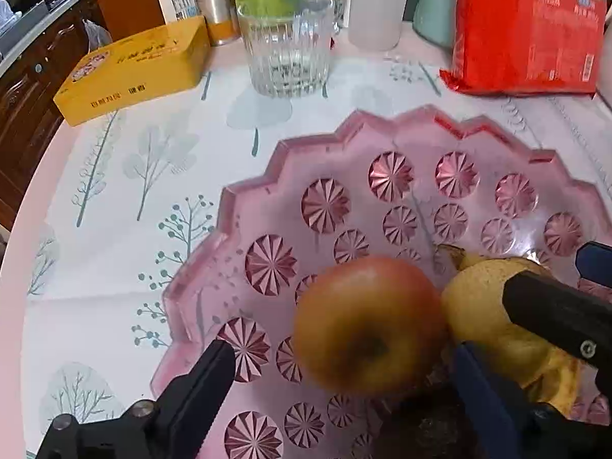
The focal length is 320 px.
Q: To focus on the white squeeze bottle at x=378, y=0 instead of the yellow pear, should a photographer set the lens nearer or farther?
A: Farther
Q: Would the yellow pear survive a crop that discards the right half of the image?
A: No
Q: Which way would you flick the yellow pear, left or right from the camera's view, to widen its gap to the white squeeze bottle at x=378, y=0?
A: Right
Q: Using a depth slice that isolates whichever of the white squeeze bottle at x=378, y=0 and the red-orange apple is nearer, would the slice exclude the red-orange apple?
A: No
